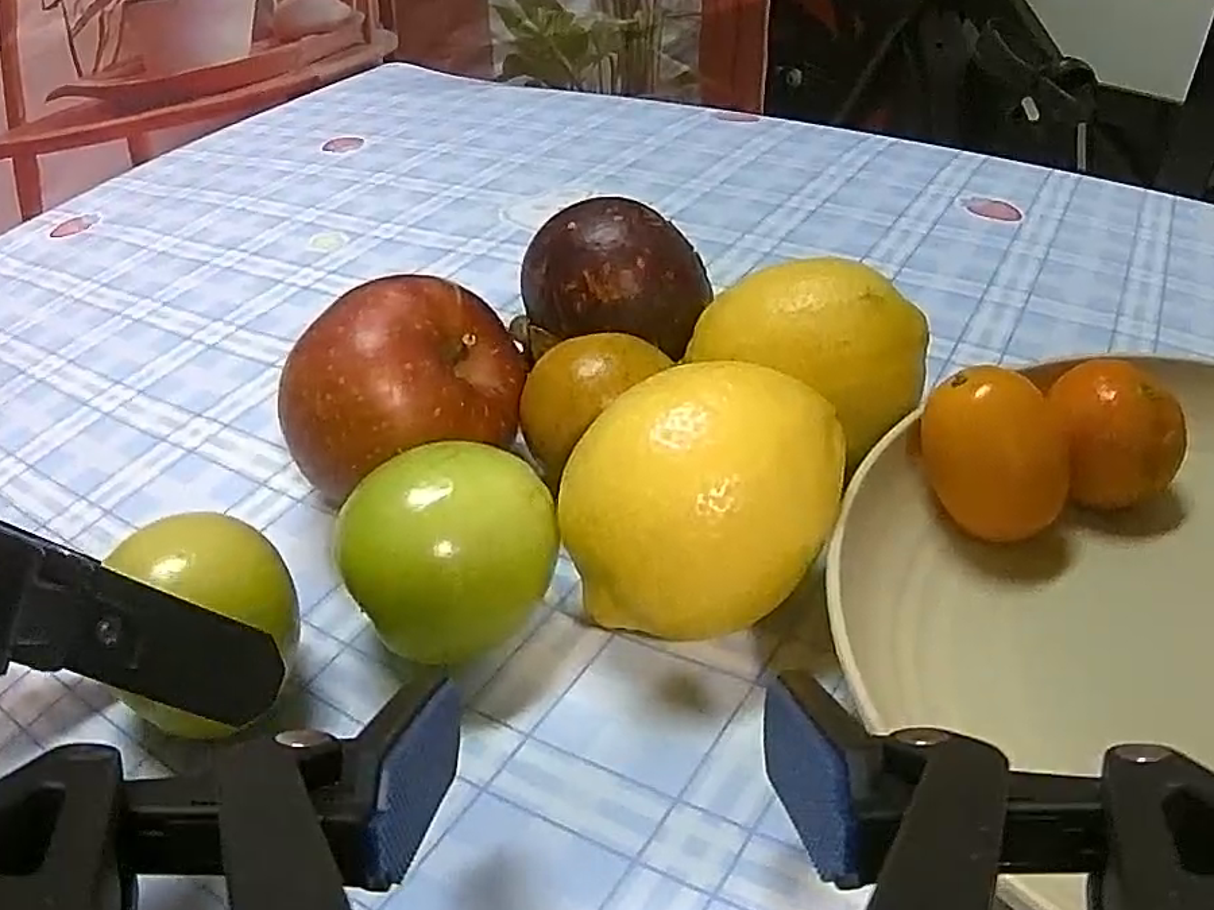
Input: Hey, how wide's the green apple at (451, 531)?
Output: Somewhere near 4.6 cm.
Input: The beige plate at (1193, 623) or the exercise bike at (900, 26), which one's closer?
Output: The beige plate, I think.
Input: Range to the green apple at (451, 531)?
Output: Maybe 20.0 cm.
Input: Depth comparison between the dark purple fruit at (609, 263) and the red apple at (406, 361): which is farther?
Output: That's the dark purple fruit.
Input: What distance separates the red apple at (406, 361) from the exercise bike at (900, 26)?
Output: Estimated: 112.4 cm.
